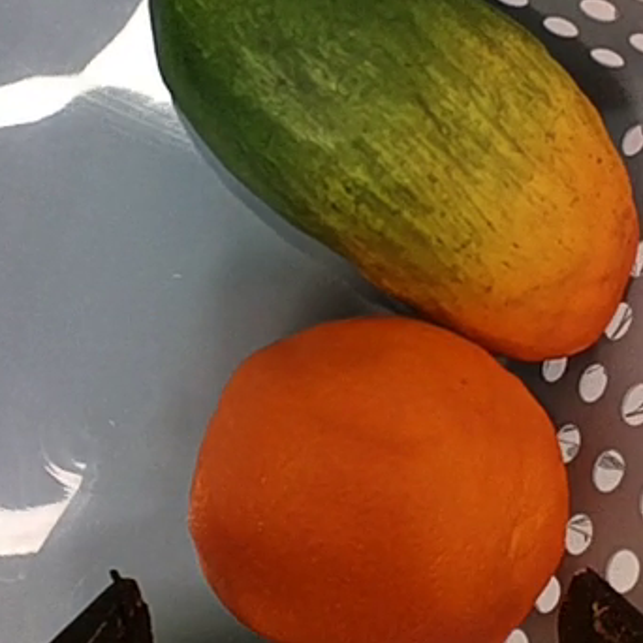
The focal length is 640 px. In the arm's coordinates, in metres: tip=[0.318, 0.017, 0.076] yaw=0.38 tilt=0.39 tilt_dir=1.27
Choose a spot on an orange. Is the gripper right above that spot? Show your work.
Orange: at (380, 491)
Where the gripper would land: (353, 608)
Error right in the image ~ 0.005 m
Error up in the image ~ 0.020 m
Image right, in the arm's axes = (cos(yaw), sin(yaw)) = (cos(0.38), sin(0.38)) = (0.929, 0.371)
Image up, in the arm's axes = (-sin(yaw), cos(yaw)) = (-0.371, 0.929)
Move = error right * image right + error up * image up = 0.005 * (0.929, 0.371) + 0.020 * (-0.371, 0.929) = (-0.003, 0.020) m
New position = tip + move = (0.318, 0.017) + (-0.003, 0.020) = (0.315, 0.037) m
Length of the move = sqrt((-0.003)**2 + 0.020**2) = 0.02022 m
Lined up (within 0.02 m)? 0.02022 >= 0.02, so no
